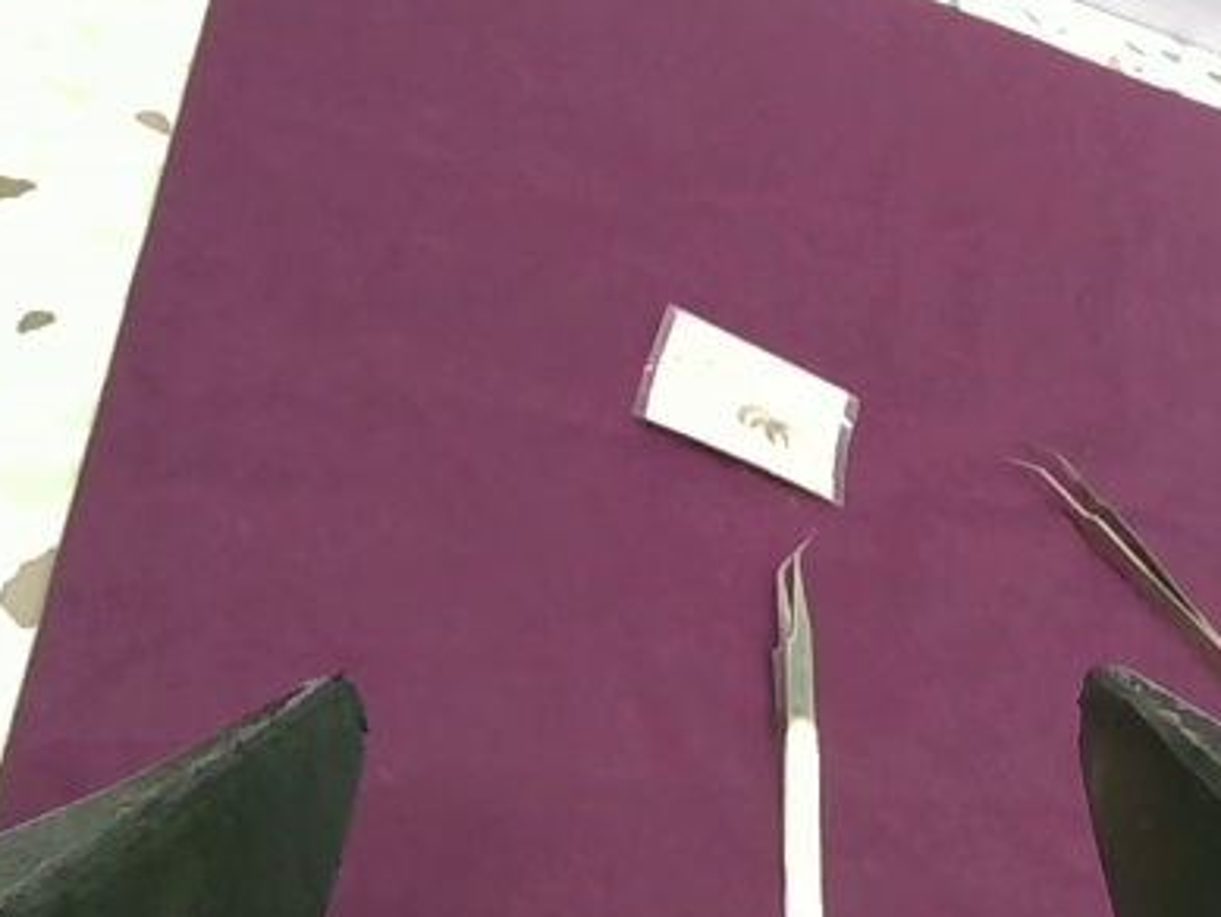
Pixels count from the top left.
> Point to the small white packet, then give the depth in centimetres.
<745, 397>, 39.6 centimetres
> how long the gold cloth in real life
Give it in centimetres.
Not found.
